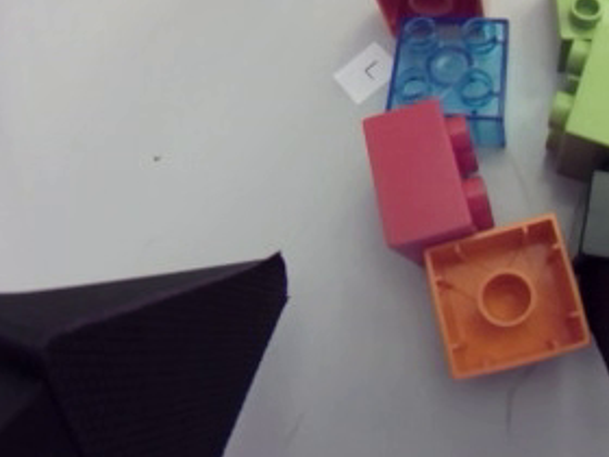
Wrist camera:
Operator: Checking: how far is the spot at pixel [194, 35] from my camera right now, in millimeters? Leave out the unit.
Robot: 186
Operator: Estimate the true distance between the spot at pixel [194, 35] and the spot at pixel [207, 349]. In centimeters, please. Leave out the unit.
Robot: 14.3
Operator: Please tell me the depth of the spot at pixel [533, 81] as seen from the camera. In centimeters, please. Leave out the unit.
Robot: 12.8
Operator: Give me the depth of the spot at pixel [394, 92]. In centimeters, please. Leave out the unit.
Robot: 12.4
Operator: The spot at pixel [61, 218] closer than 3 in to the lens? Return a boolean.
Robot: False
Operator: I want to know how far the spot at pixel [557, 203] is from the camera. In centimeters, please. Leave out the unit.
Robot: 11.9
